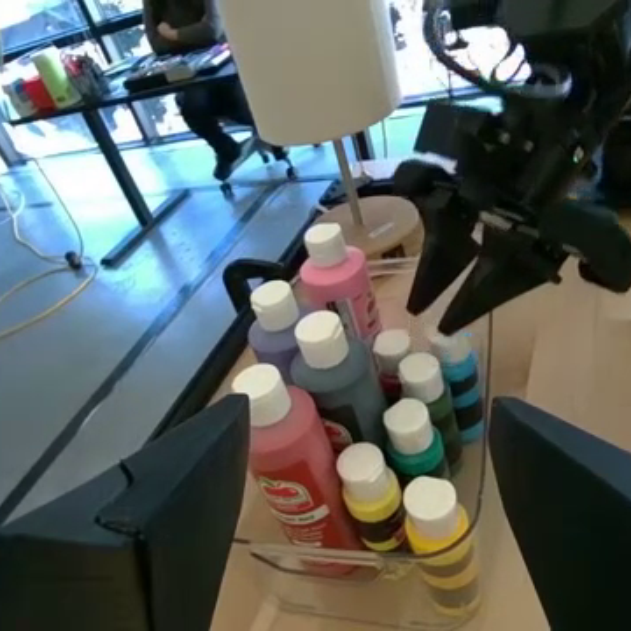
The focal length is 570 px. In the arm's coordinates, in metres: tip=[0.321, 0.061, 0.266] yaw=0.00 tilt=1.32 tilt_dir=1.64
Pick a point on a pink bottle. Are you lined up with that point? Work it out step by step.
Pink bottle: pixel (286, 453)
Going straight down, the gripper lands: below the image
Offset right in the image ≈ -0.063 m
Offset up in the image ≈ 0.131 m
Image right, in the arm's axes = (cos(yaw), sin(yaw)) = (cos(0.00), sin(0.00)) = (1.000, 0.000)
Image up, in the arm's axes = (-sin(yaw), cos(yaw)) = (0.000, 1.000)
Move = offset right · image right + offset up · image up = -0.063 · (1.000, 0.000) + 0.131 · (0.000, 1.000) = (-0.063, 0.131) m
New position = tip + move = (0.321, 0.061) + (-0.063, 0.131) = (0.258, 0.192) m
Length of the move = √((-0.063)² + 0.131²) = 0.145 m
Lined up (within 0.02 m)? 0.145 ≥ 0.02, so no
